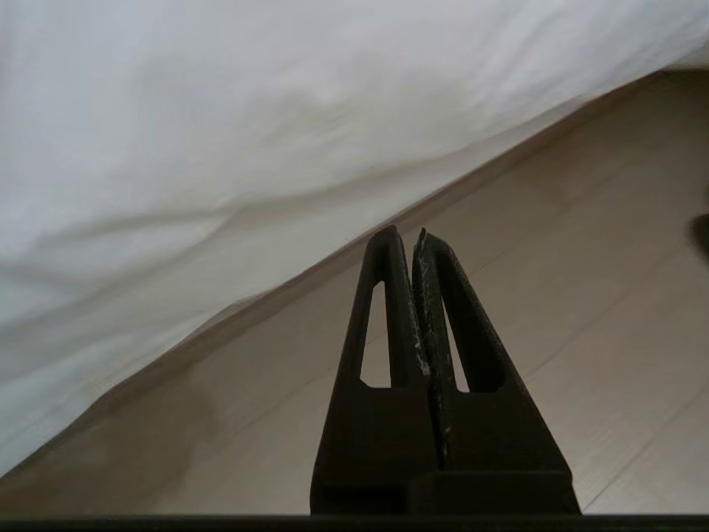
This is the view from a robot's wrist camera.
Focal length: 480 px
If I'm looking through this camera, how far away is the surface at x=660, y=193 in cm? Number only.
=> 99.5
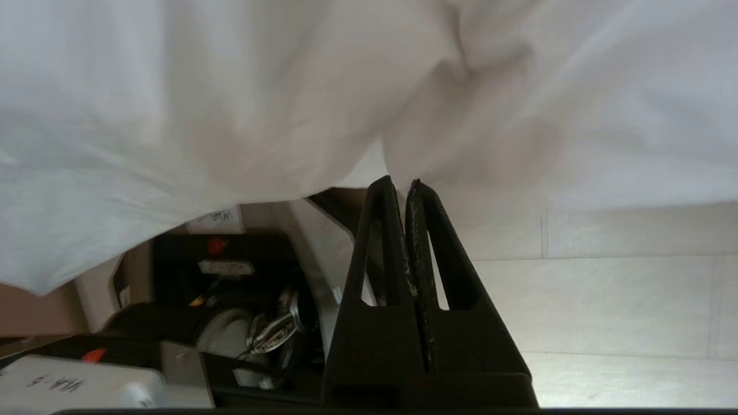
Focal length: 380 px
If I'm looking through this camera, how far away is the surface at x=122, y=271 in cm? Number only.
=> 73.8
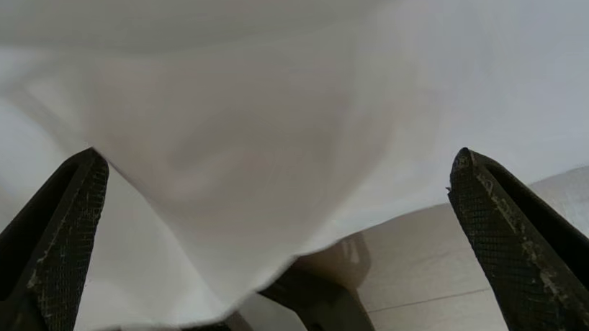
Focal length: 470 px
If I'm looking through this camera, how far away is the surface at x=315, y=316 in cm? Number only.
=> 62.4
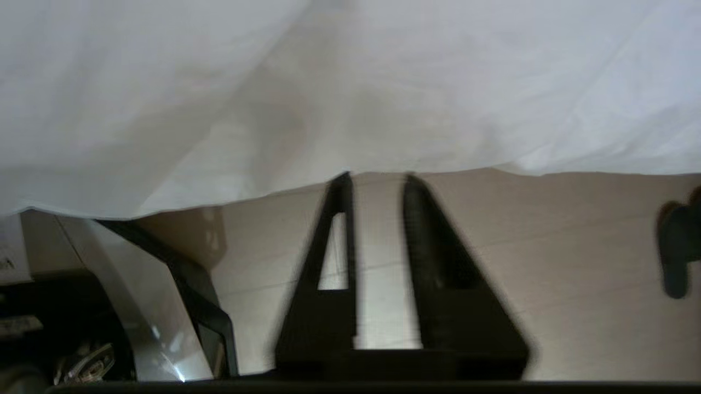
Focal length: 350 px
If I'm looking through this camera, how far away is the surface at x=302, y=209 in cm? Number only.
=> 83.7
